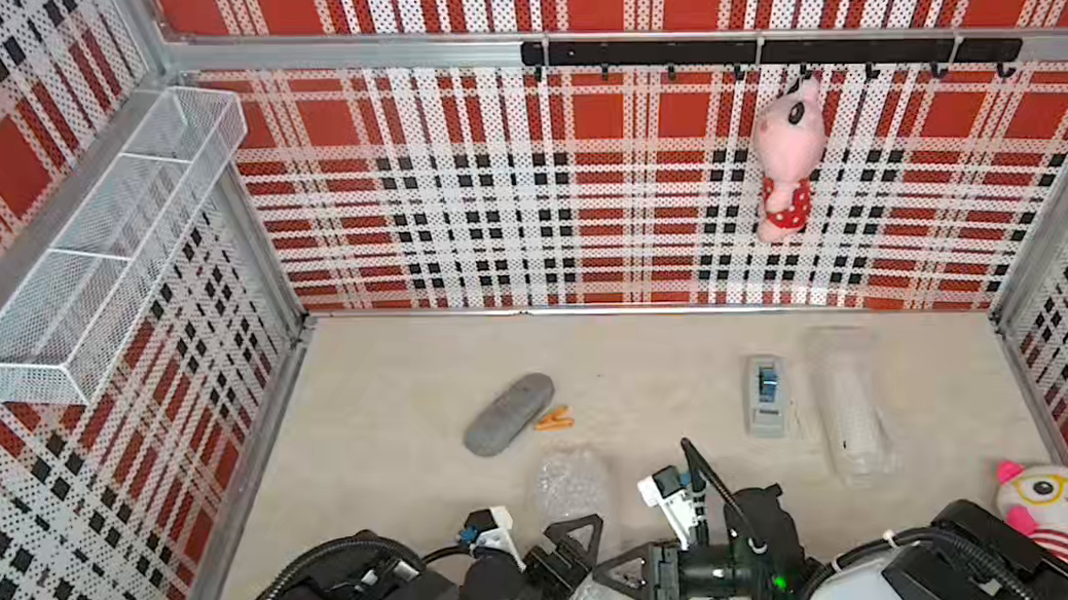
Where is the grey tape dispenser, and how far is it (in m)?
(766, 377), 1.071 m
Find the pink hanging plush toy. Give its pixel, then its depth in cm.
(785, 144), 92.5 cm
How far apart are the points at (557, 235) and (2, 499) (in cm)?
76.1
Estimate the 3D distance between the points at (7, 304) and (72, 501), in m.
0.233
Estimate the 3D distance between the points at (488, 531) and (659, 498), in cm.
19.7
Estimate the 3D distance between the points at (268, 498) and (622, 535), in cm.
49.6
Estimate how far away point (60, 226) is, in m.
0.725
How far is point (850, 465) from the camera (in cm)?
99.2
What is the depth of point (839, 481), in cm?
102.3
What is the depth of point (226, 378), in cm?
108.9
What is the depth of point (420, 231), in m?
1.165
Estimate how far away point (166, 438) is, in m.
0.947
